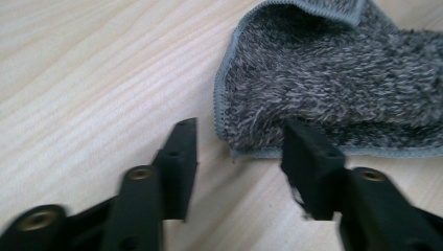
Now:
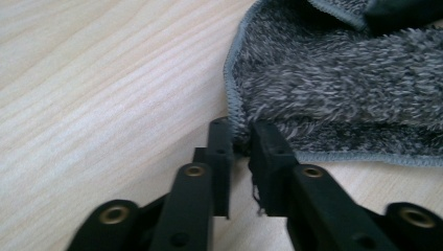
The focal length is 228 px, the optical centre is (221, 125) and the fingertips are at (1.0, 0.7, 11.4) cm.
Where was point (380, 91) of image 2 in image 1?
[366, 92]
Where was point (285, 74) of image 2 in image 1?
[279, 80]
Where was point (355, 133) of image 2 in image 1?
[343, 130]
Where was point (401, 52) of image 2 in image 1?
[382, 57]
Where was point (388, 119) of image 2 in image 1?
[375, 118]
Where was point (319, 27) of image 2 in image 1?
[307, 34]
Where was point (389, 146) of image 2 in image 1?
[375, 141]
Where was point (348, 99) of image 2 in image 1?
[338, 100]
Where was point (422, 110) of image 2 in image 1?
[405, 108]
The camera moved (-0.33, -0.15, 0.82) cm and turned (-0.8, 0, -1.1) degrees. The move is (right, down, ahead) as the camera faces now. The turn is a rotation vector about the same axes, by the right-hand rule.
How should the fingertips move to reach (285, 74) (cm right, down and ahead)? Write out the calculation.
Same point in image 1: (279, 80)
Lens distortion: small
With the camera's turn undone = (279, 80) rotated by (0.8, 0, 1.1) degrees = (280, 78)
Disparity in x = 280 - 285 = -5 px, too small to triangulate
Depth: about 10.1 cm
Right of the camera = (x - centre x) * depth / focal length = (285 - 221) * 10.1 / 228 = 2.8 cm
Down from the camera = (y - centre y) * depth / focal length = (74 - 125) * 10.1 / 228 = -2.3 cm
From the fingertips = (right, down, depth) - fingertips = (2.8, -2.3, 10.1) - (1.0, 0.7, 11.4) = (1.8, -3.0, -1.3) cm
Between the fingers? no
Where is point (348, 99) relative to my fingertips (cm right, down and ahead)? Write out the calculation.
Same point in image 1: (338, 100)
Lens distortion: small
With the camera's turn undone = (338, 100) rotated by (0.8, 0, 1.1) degrees = (339, 99)
Disparity in x = 339 - 348 = -9 px, too small to triangulate
Depth: about 9.6 cm
Right of the camera = (x - centre x) * depth / focal length = (348 - 221) * 9.6 / 228 = 5.3 cm
Down from the camera = (y - centre y) * depth / focal length = (99 - 125) * 9.6 / 228 = -1.1 cm
From the fingertips = (right, down, depth) - fingertips = (5.3, -1.1, 9.6) - (1.0, 0.7, 11.4) = (4.3, -1.8, -1.8) cm
Between the fingers? no
